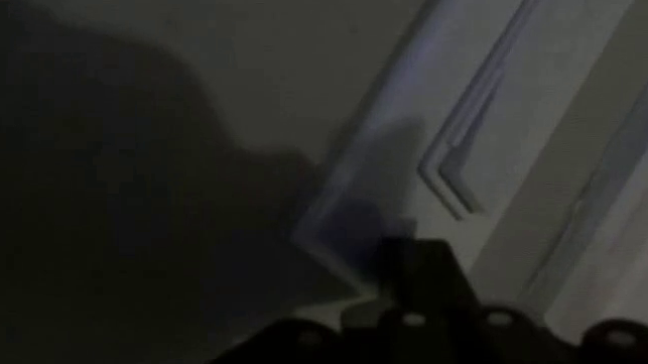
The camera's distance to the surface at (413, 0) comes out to 15.1 cm.
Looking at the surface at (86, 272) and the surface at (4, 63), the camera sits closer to the surface at (4, 63).
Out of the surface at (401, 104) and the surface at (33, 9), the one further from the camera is the surface at (401, 104).
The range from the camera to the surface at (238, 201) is 13.5 cm.
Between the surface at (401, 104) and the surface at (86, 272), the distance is 7.5 cm.
